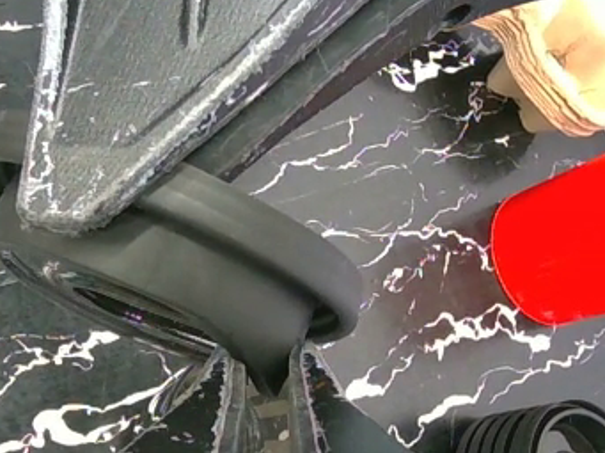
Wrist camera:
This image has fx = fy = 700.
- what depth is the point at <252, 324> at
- 11.6 centimeters
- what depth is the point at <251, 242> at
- 11.0 centimeters
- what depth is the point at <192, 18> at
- 10.3 centimeters
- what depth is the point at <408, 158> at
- 50.4 centimeters
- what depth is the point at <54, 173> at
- 10.2 centimeters
